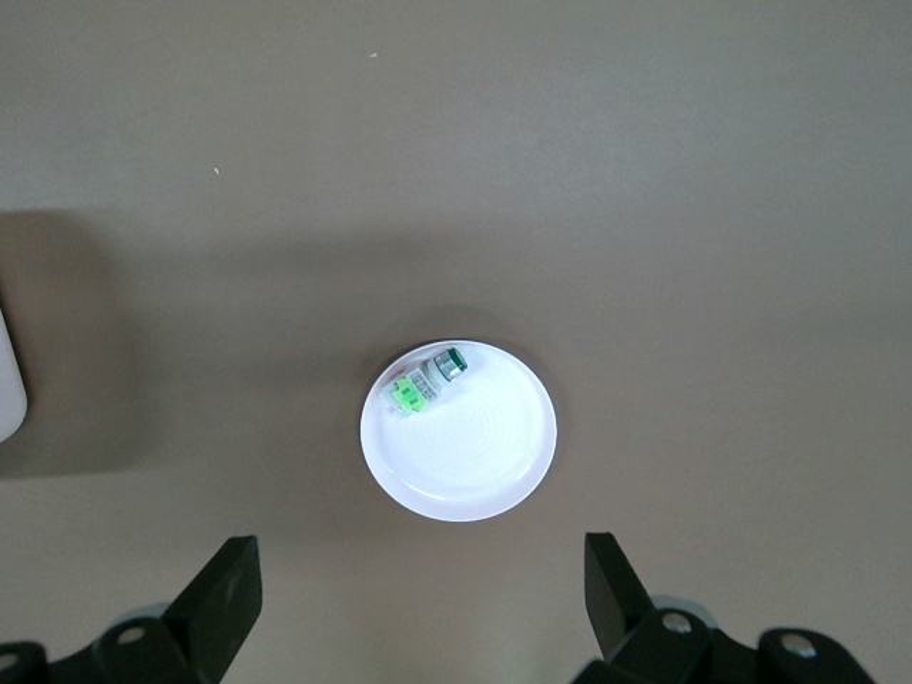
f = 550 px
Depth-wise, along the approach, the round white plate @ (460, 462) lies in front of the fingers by 36.9 cm.
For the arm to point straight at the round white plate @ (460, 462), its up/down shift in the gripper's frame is 9.9 cm down.
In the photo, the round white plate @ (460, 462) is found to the right of the gripper.
